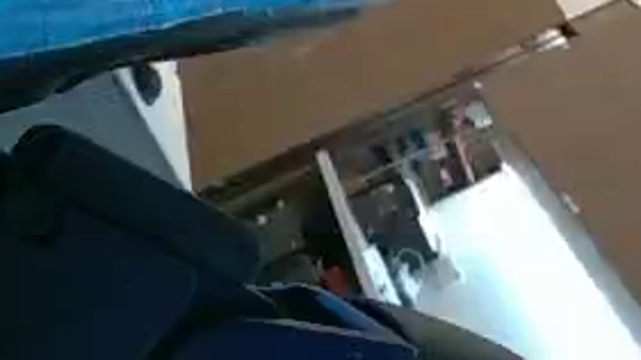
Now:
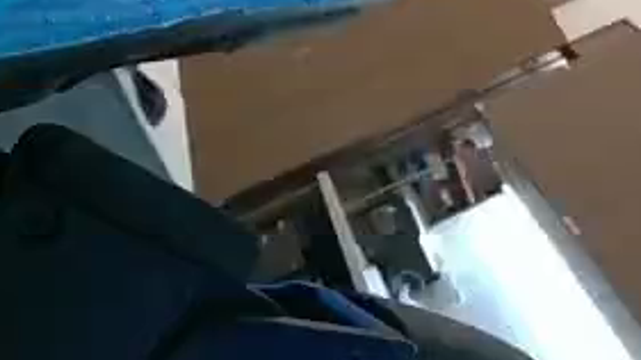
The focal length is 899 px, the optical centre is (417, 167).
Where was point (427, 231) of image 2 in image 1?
[427, 210]
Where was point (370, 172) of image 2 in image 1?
[370, 151]
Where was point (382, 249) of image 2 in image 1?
[381, 229]
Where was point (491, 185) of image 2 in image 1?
[491, 164]
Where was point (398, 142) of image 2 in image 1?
[397, 121]
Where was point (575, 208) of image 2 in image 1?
[575, 186]
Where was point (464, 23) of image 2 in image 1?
[463, 2]
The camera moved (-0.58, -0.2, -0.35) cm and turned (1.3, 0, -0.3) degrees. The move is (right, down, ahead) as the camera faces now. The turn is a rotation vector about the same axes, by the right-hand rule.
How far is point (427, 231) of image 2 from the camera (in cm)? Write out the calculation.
In image 1: (427, 210)
Lens distortion: small
With the camera's turn undone = (427, 210) rotated by (-1.3, 0, 0.3) degrees = (427, 231)
Disparity in x = 427 − 427 = 0 px, too small to triangulate
Depth ≈ 379.4 cm
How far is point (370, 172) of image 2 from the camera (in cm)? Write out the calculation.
In image 1: (370, 151)
Lens distortion: small
With the camera's turn undone = (370, 151) rotated by (-1.3, 0, 0.3) degrees = (370, 171)
Disparity in y = 171 − 172 = -1 px, too small to triangulate
Depth ≈ 436.9 cm
